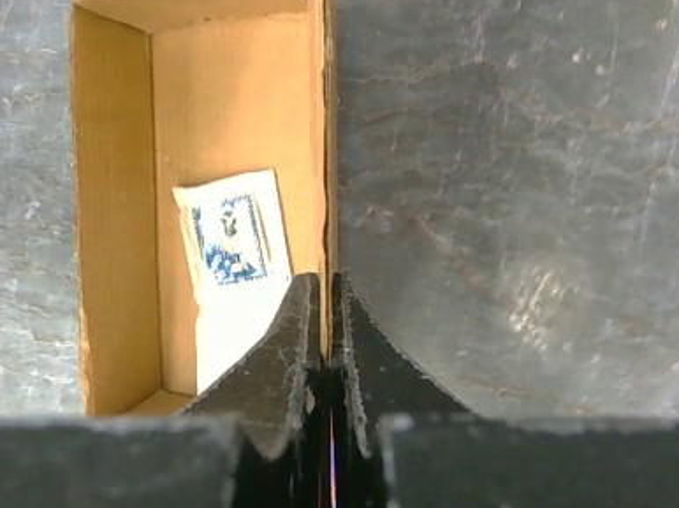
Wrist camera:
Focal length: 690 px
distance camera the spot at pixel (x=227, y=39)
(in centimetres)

about 29 cm

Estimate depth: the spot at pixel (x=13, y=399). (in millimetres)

about 345 mm

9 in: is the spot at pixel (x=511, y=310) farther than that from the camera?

yes

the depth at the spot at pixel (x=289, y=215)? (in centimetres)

about 30 cm

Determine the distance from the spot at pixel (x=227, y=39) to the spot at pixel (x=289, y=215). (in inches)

about 3 in

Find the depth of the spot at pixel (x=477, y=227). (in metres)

about 0.29 m

